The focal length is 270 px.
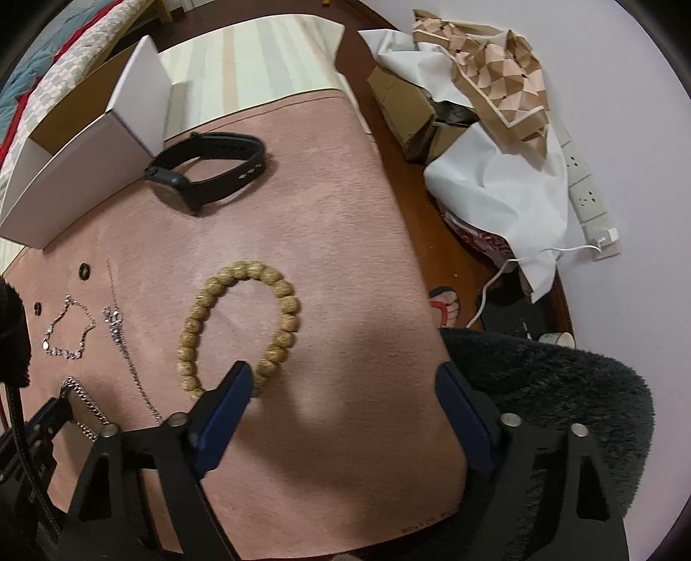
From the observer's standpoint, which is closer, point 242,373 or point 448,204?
point 242,373

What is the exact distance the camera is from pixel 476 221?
1.591 feet

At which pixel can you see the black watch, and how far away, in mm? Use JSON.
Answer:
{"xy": [207, 173], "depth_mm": 148}

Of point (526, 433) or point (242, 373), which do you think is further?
point (242, 373)

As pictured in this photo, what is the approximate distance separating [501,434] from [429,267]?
1.897 feet

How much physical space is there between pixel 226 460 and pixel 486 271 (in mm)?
673

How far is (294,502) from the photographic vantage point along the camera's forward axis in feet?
0.41

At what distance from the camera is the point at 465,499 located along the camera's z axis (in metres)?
0.13

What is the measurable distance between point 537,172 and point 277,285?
61.7 cm

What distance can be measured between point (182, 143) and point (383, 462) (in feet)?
0.77

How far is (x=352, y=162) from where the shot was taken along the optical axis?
155mm

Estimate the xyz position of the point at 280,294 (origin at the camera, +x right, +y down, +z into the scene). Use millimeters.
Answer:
(-33, 0, 138)

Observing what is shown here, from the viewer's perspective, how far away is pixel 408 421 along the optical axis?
0.451ft

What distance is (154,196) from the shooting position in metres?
0.14

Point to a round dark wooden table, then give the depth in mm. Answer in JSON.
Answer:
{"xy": [389, 143], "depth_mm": 658}

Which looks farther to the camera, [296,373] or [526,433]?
[296,373]

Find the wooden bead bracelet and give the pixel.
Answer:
(242, 319)

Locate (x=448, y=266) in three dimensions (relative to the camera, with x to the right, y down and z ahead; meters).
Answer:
(0.253, -0.065, 0.610)

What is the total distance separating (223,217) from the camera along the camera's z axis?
0.475 feet

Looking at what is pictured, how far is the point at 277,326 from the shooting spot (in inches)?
5.49
